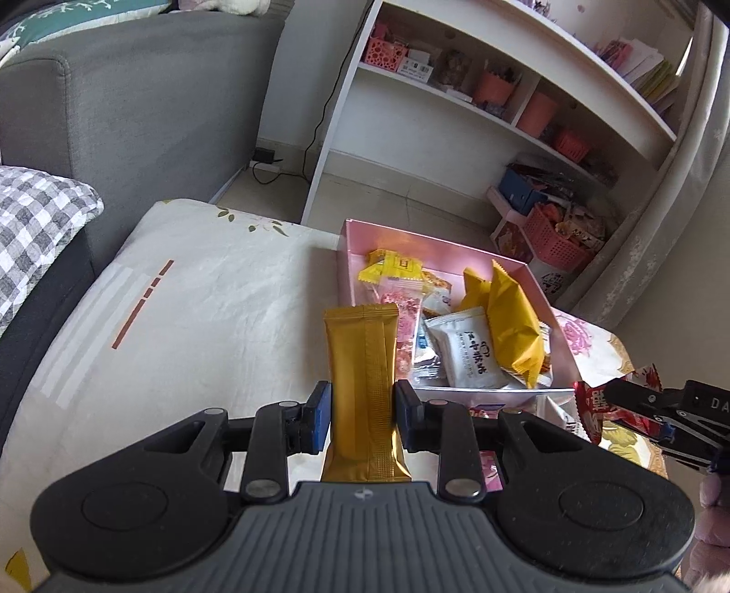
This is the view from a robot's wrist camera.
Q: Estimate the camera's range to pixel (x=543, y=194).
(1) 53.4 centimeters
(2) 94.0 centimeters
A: 2
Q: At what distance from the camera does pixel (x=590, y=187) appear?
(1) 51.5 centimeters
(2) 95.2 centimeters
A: 2
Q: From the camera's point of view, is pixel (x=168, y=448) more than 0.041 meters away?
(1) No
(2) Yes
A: 2
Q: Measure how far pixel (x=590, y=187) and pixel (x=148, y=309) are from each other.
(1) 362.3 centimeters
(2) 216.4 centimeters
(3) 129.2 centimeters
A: 3
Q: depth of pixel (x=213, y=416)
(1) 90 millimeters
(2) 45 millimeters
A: 1
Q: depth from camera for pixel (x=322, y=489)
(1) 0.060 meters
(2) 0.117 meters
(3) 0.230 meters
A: 1
